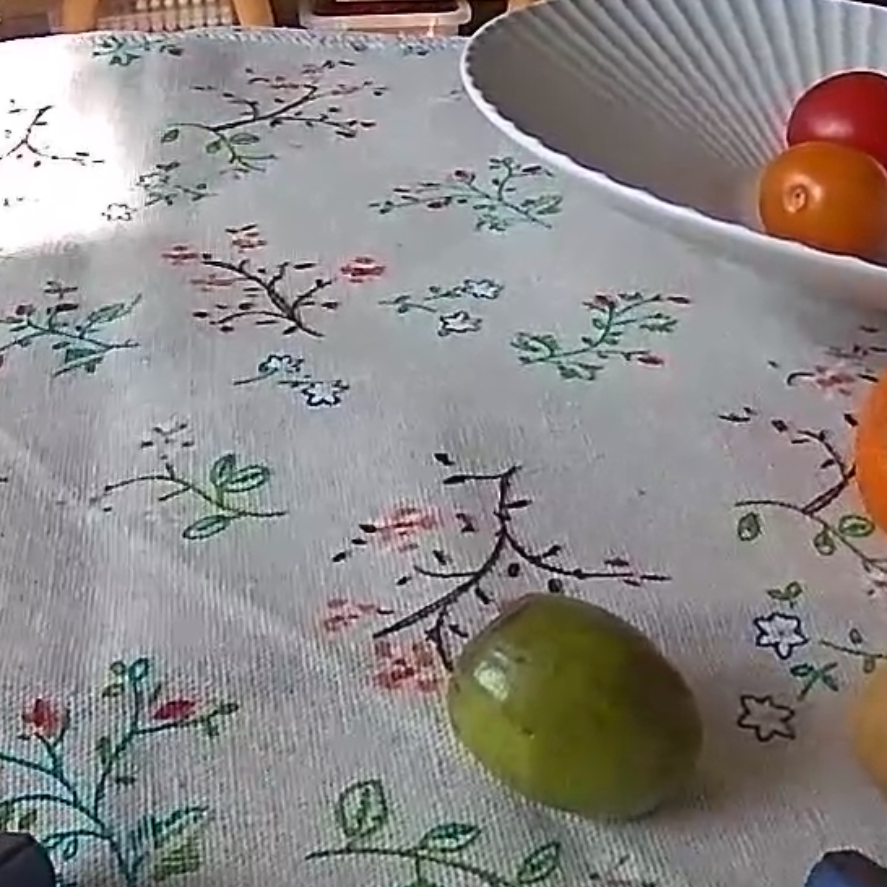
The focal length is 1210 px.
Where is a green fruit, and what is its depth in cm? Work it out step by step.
Location: (575, 707)
Edge pixels: (488, 626), (667, 805)
Apparent size = √((667 − 488)² + (805 − 626)²) = 253 px
True size ≈ 3.4 cm
Depth = focal length × true size ÷ apparent size = 1210 × 3.4 ÷ 253 = 16.3 cm
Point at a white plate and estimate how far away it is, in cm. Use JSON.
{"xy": [629, 83], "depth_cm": 31.4}
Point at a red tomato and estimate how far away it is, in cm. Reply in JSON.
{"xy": [853, 122], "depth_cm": 29.2}
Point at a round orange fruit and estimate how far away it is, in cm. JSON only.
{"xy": [827, 197], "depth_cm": 25.7}
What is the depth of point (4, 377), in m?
0.240
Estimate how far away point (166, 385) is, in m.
0.237
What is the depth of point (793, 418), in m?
0.232
